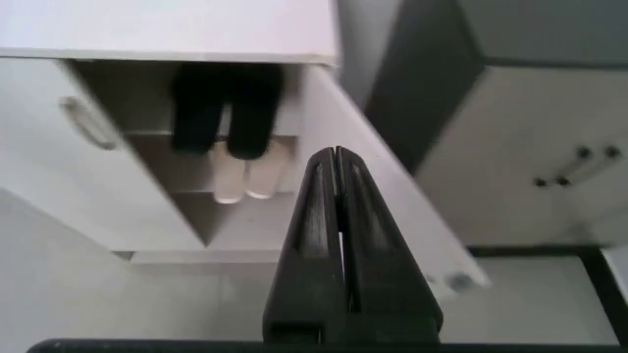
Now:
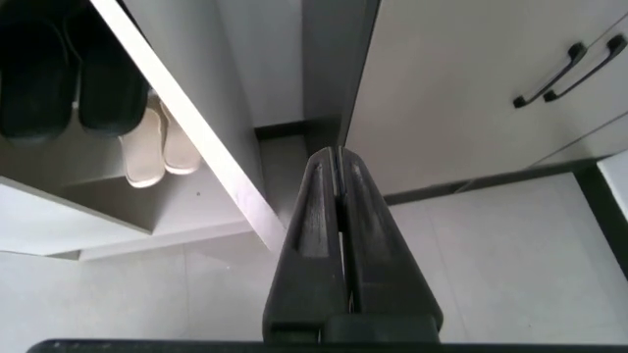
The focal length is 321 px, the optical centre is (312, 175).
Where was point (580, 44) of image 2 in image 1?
[586, 149]
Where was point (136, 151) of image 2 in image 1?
[227, 174]
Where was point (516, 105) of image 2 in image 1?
[537, 186]
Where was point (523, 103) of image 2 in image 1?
[543, 185]
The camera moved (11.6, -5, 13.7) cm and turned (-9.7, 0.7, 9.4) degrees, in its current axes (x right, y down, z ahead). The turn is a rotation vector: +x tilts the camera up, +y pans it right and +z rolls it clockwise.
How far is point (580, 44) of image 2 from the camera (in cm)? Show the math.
Match in image 1: (586, 149)
Lens distortion: small
Without the rotation = (586, 149) rotated by (9.7, -0.7, -9.4) degrees = (578, 48)
Parallax in y = 48 - 44 = 4 px, too small to triangulate
Depth by eye ≈ 36.4 cm
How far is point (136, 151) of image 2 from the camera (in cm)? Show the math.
Match in image 1: (227, 174)
Lens distortion: small
Without the rotation = (227, 174) rotated by (9.7, -0.7, -9.4) degrees = (218, 134)
Parallax in x = 218 - 136 = 82 px
Pixels from centre = 218 - 312 = -94 px
Depth = (focal length × move right - pixels from centre × move ahead) / parallax = (321 × 11.6 - (-94) × 13.7) / 82 = (3723.6 - (-1287.8)) / 82 = 5011.4 / 82 = 61.1 cm
